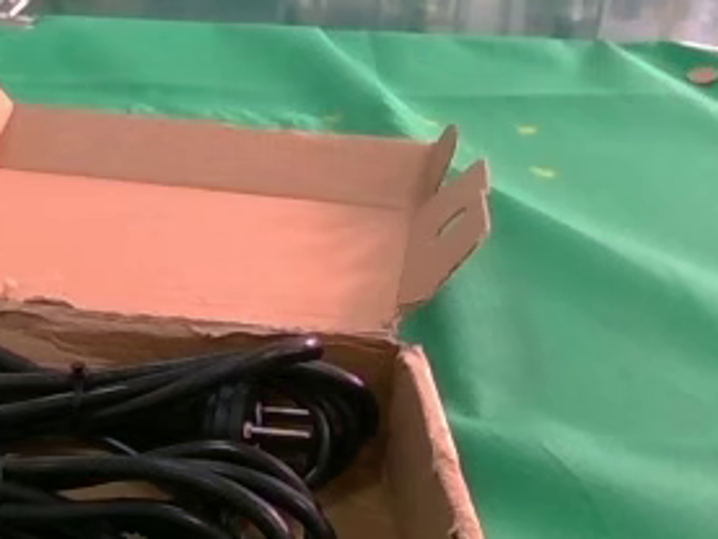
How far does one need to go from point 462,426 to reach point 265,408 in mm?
77

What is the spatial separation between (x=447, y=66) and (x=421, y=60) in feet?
0.056

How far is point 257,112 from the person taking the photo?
0.591m

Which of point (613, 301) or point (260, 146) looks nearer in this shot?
point (613, 301)

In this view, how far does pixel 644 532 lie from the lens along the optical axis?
331 millimetres

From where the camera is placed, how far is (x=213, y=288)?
1.348 ft

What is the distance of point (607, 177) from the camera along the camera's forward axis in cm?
54.6

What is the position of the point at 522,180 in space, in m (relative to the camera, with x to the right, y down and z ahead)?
(0.082, -0.046, 0.537)

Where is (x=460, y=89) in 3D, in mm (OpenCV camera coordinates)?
(60, -110, 638)

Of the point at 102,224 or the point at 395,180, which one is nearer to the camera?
the point at 102,224

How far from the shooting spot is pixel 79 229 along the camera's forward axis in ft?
1.477

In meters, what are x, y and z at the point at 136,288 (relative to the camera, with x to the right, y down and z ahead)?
(-0.090, 0.008, 0.404)

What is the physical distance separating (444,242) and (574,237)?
0.116m

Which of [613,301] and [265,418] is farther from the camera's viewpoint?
[613,301]

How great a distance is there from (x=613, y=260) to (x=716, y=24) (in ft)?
8.614

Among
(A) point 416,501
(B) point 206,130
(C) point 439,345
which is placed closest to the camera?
(A) point 416,501

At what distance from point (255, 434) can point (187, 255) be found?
13.5 cm

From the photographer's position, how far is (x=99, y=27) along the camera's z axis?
0.700m

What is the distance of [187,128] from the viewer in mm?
518

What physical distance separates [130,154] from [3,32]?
0.799ft

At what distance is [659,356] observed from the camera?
0.413m

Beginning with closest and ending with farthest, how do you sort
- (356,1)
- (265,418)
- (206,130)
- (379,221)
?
(265,418), (379,221), (206,130), (356,1)

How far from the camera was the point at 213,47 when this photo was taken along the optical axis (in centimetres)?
67.4
